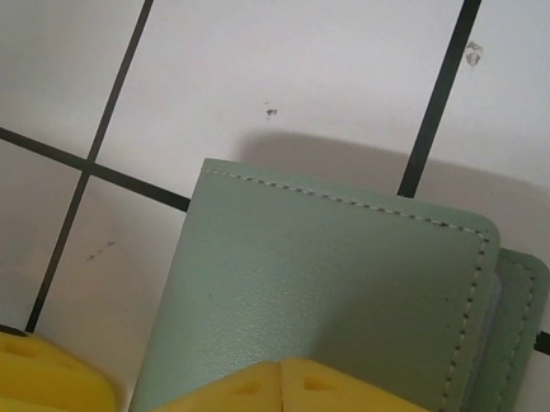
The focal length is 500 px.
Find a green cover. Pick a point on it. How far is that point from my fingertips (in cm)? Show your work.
Where the fingertips would meet: pixel (282, 387), depth ≈ 9.3 cm
Green cover: pixel (357, 280), depth ≈ 9.7 cm
Forward = object depth - fingertip depth = 9.7 - 9.3 = 0.4 cm
Right of the fingertips ≈ 1.4 cm
Down from the fingertips ≈ -1.9 cm
Straight-line distance = sqrt(forward^2 + right^2 + down^2) = sqrt(0.4^2 + 1.4^2 + (-1.9)^2) = 2.4 cm
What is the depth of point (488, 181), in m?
0.109
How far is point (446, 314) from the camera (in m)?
0.091
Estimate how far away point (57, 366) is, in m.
0.133
